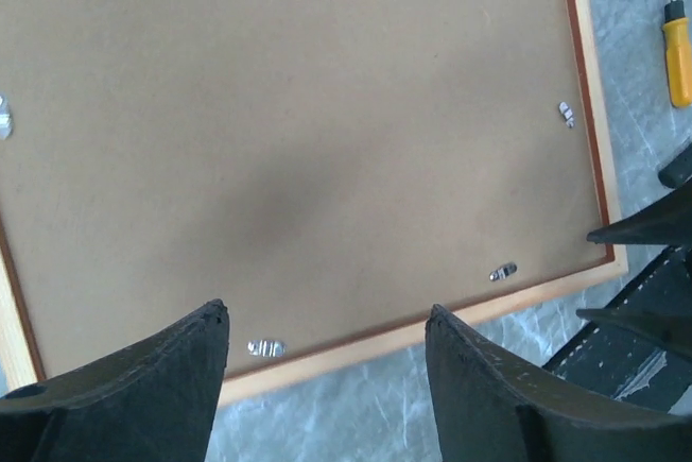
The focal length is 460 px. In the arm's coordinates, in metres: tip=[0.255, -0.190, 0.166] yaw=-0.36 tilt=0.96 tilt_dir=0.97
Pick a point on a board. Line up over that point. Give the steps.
Board: pixel (295, 158)
Where the gripper would land: (259, 291)
Error right in the image ≈ 0.020 m
Error up in the image ≈ 0.086 m
Image right, in the arm's axes = (cos(yaw), sin(yaw)) = (cos(-0.36), sin(-0.36)) = (0.936, -0.352)
Image up, in the arm's axes = (-sin(yaw), cos(yaw)) = (0.352, 0.936)
Move = error right × image right + error up × image up = 0.020 × (0.936, -0.352) + 0.086 × (0.352, 0.936) = (0.049, 0.073) m
New position = tip + move = (0.255, -0.190) + (0.049, 0.073) = (0.304, -0.117) m
Distance to move = √(0.049² + 0.073²) = 0.088 m
Lined up before moving (within 0.02 m)? 0.088 ≥ 0.02, so no
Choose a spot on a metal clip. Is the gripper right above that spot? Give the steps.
Metal clip: pixel (1, 119)
Where the gripper would land: (259, 291)
Error right in the image ≈ -0.143 m
Error up in the image ≈ 0.094 m
Image right, in the arm's axes = (cos(yaw), sin(yaw)) = (cos(-0.36), sin(-0.36)) = (0.936, -0.352)
Image up, in the arm's axes = (-sin(yaw), cos(yaw)) = (0.352, 0.936)
Move = error right × image right + error up × image up = -0.143 × (0.936, -0.352) + 0.094 × (0.352, 0.936) = (-0.101, 0.138) m
New position = tip + move = (0.255, -0.190) + (-0.101, 0.138) = (0.154, -0.052) m
Distance to move = √((-0.101)² + 0.138²) = 0.171 m
Lined up (within 0.02 m)? 0.171 ≥ 0.02, so no
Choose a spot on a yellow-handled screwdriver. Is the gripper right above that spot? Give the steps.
Yellow-handled screwdriver: pixel (679, 52)
Where the gripper would land: (259, 291)
Error right in the image ≈ 0.353 m
Error up in the image ≈ 0.207 m
Image right, in the arm's axes = (cos(yaw), sin(yaw)) = (cos(-0.36), sin(-0.36)) = (0.936, -0.352)
Image up, in the arm's axes = (-sin(yaw), cos(yaw)) = (0.352, 0.936)
Move = error right × image right + error up × image up = 0.353 × (0.936, -0.352) + 0.207 × (0.352, 0.936) = (0.403, 0.069) m
New position = tip + move = (0.255, -0.190) + (0.403, 0.069) = (0.658, -0.121) m
Distance to move = √(0.403² + 0.069²) = 0.409 m
Lined up (within 0.02 m)? 0.409 ≥ 0.02, so no
